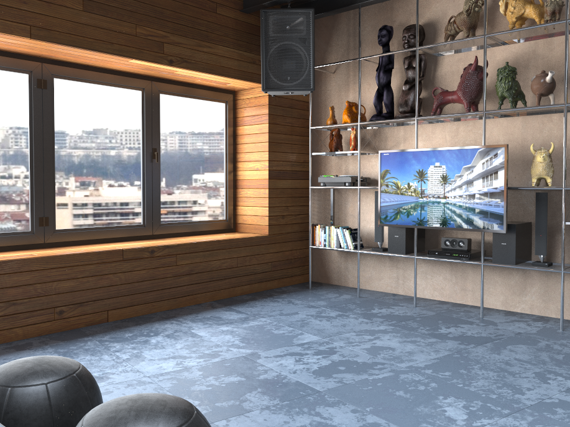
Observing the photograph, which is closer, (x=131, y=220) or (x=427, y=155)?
(x=427, y=155)

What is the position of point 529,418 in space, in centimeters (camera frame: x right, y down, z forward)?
(105, 88, 239)

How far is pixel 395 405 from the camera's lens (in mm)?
2530

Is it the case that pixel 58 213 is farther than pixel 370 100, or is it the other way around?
pixel 370 100

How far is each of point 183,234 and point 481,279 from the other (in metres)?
2.61

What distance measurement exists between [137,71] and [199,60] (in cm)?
53

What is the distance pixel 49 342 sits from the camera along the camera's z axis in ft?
11.6

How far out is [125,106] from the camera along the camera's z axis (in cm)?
462

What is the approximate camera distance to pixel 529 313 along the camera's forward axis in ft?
14.2

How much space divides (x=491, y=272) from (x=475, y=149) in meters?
1.09

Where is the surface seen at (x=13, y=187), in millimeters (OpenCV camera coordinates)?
(-1961, -187, 3973)

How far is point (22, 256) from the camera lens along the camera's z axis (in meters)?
3.69

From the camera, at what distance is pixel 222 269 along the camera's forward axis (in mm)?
4874

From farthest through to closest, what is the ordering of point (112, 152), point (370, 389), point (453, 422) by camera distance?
point (112, 152)
point (370, 389)
point (453, 422)

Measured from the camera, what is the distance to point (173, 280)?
4475 mm

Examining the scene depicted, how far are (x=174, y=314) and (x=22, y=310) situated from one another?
1.11 meters

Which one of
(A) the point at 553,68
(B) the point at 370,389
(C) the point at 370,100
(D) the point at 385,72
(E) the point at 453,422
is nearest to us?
(E) the point at 453,422

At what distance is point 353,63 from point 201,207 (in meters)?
2.03

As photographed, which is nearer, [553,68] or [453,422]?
[453,422]

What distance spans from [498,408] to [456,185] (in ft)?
6.68

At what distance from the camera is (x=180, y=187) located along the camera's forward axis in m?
5.08

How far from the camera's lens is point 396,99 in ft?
16.6

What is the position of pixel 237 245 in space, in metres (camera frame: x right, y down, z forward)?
(-0.43, 0.29, 4.99)
